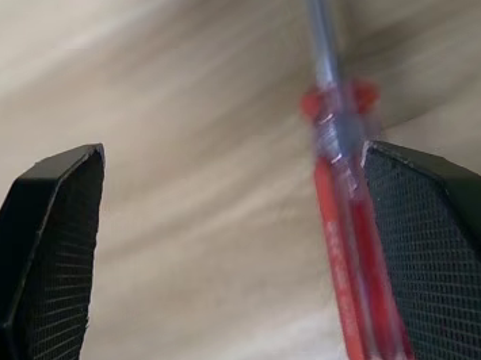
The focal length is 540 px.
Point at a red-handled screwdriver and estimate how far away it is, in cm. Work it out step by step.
Position in the image: (340, 106)
Edges: (305, 96), (373, 86)
Apparent size = √((373 − 305)² + (96 − 86)²) = 69 px
Real size ≈ 2.0 cm
Distance from the camera = focal length × real size / apparent size = 540 × 2.0 / 69 = 15.7 cm
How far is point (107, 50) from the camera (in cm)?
19.5
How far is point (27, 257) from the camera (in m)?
0.066
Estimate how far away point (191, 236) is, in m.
0.179
